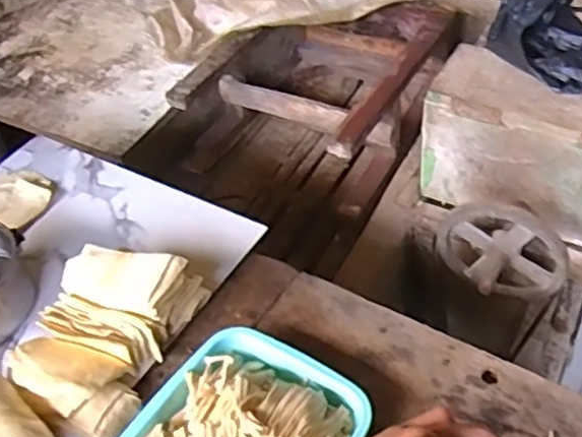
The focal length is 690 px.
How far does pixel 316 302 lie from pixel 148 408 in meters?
0.248

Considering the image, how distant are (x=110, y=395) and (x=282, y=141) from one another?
3.382ft

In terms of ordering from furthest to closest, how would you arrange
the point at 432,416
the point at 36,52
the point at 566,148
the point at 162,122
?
the point at 36,52 > the point at 162,122 > the point at 566,148 > the point at 432,416

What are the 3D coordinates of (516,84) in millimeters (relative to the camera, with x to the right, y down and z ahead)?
(334, -198, 1006)

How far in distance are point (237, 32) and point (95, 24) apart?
1.613 feet

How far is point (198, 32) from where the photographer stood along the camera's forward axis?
1.629 m

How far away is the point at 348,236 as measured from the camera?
139.7 cm

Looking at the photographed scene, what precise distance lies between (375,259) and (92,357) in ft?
1.802

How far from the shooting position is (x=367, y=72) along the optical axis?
1.767m

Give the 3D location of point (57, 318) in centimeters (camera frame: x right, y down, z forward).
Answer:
(-28.1, 12.0, 83.6)

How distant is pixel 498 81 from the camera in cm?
101.7

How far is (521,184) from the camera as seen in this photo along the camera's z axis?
1.070 meters

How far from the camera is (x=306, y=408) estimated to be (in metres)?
0.717

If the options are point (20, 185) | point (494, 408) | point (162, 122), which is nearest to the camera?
point (494, 408)

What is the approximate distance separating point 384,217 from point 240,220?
1.184 ft

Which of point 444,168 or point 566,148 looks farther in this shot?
point 444,168

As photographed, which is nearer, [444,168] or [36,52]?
[444,168]

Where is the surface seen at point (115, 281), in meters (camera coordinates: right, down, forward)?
(-0.211, 0.075, 0.833)

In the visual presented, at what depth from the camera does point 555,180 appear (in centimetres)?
102.4

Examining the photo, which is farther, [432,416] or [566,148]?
[566,148]

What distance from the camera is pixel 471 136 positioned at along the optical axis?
3.422 feet

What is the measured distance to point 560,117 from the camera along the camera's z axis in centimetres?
95.5

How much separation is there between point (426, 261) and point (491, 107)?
13.80 inches
